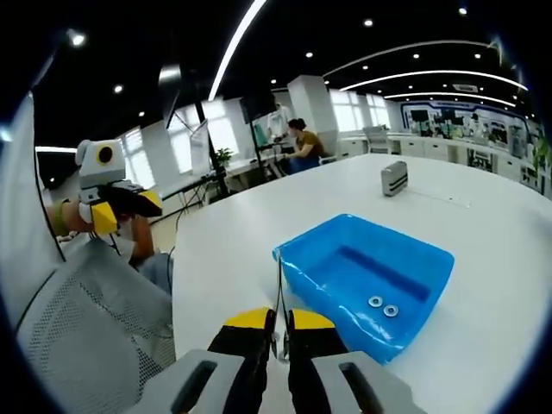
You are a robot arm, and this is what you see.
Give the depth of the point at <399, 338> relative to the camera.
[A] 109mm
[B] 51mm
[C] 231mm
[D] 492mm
A

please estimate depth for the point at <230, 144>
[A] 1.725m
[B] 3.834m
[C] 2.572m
B

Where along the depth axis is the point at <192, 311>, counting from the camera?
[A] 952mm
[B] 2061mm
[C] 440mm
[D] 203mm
D

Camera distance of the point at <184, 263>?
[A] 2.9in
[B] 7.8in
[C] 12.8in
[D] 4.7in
C

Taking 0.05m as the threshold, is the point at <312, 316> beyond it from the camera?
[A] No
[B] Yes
B

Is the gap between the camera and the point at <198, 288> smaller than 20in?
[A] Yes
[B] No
A

